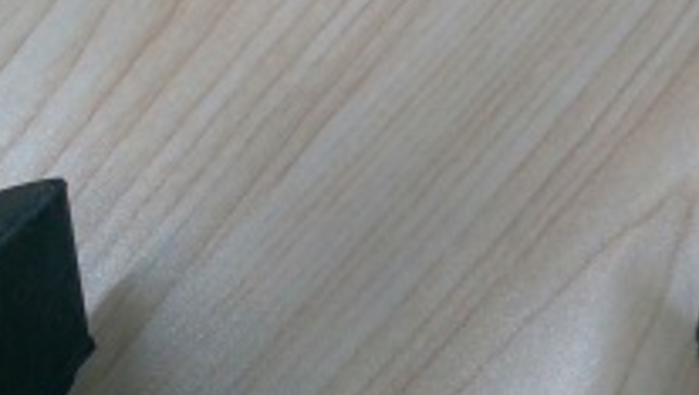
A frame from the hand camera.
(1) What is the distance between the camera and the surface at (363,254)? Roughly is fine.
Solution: 4 inches.
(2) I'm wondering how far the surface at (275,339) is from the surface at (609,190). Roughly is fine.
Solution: 2 inches.
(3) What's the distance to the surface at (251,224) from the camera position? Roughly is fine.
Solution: 4 inches.
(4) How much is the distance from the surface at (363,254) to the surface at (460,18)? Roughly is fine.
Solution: 2 inches.
